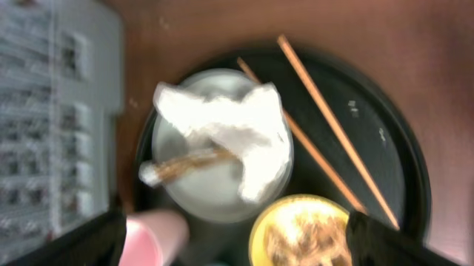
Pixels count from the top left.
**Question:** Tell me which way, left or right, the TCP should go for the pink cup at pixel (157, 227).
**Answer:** Left

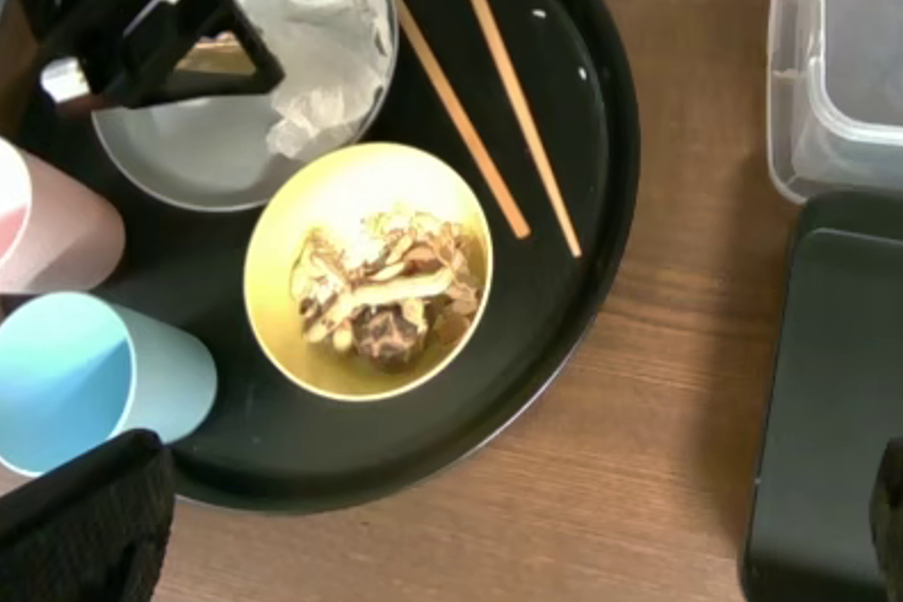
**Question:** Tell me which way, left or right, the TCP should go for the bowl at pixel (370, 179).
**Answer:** Left

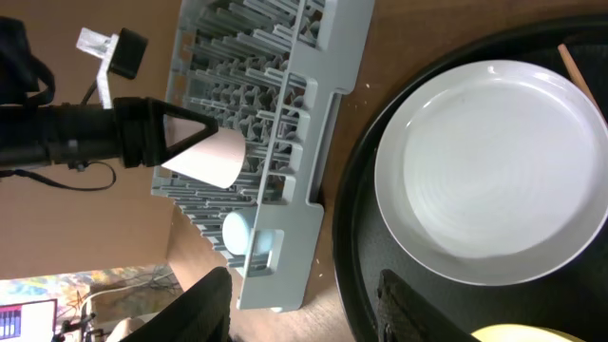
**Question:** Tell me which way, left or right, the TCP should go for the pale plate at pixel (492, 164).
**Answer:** Right

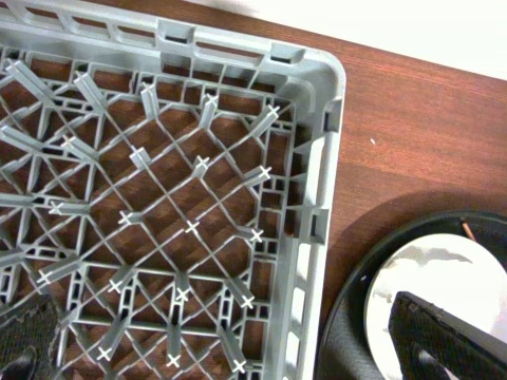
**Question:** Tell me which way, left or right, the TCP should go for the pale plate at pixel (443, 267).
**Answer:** Right

